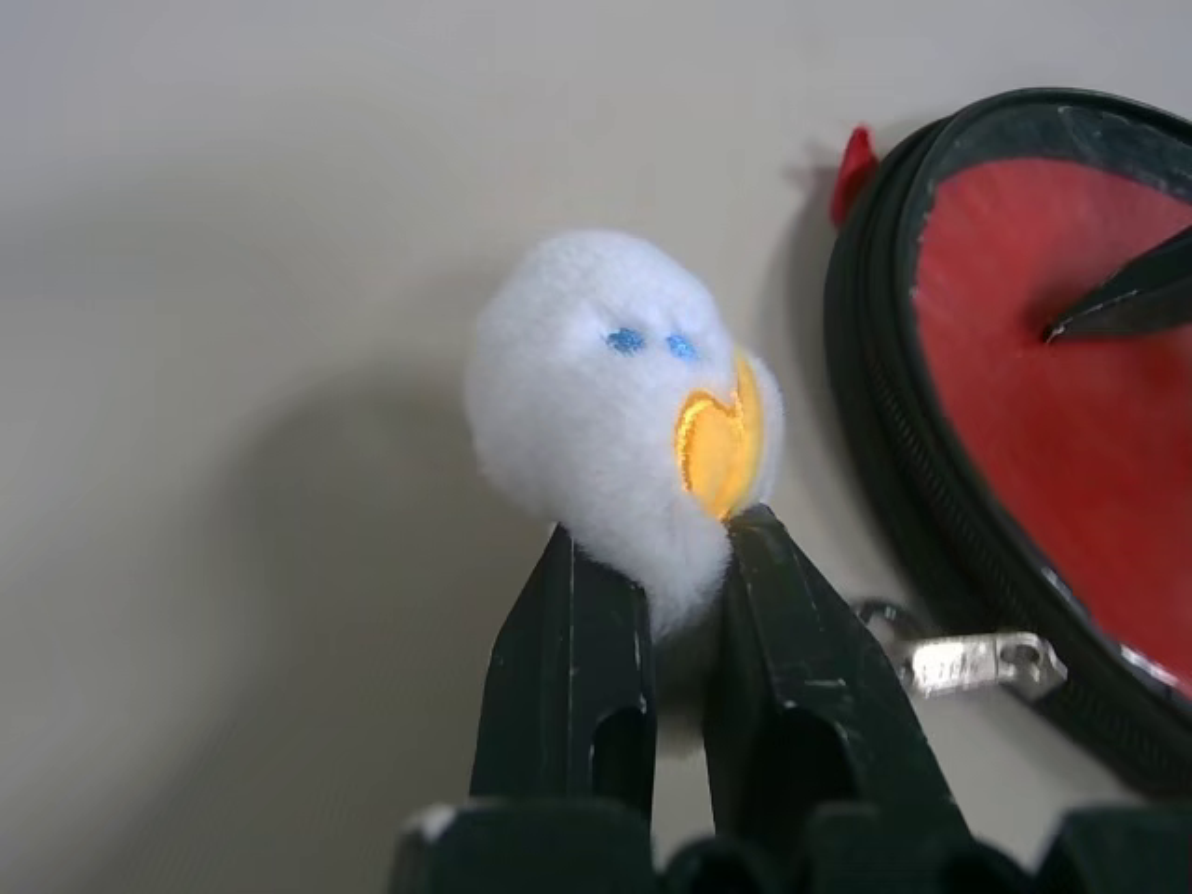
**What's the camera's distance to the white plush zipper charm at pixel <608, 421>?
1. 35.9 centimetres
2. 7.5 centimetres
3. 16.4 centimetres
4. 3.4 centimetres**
2

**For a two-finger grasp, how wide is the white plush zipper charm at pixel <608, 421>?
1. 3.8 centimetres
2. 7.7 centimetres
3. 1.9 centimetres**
1

